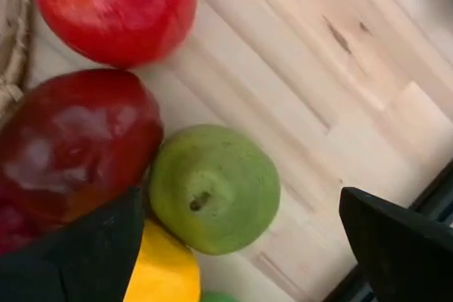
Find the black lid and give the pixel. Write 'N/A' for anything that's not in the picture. N/A
Where in the image do you see a green pear, and how far from the camera (in centimeters)? Write 'N/A' for anything that's not in the picture. column 214, row 190, 14.6 centimetres
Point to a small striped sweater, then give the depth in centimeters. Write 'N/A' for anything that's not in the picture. N/A
